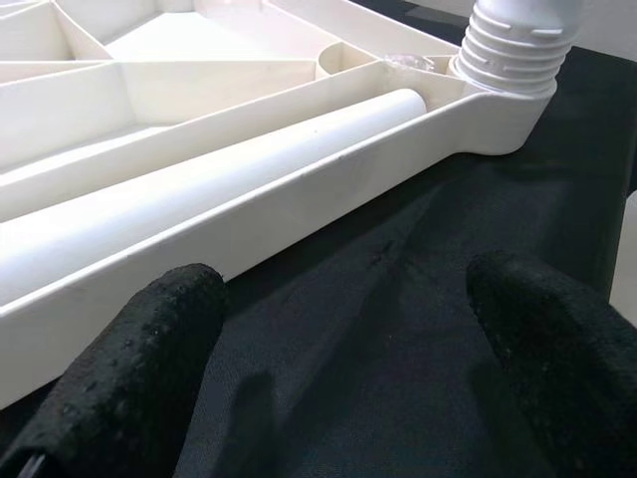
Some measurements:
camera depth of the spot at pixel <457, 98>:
23.3 centimetres
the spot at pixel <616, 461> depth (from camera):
5.7 centimetres
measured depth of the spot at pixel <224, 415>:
13.9 centimetres
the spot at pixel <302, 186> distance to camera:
16.2 centimetres
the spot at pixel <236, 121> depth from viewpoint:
19.7 centimetres
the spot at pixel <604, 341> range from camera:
6.2 centimetres
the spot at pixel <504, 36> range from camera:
20.2 centimetres
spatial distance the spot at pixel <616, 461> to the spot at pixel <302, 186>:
12.7 centimetres
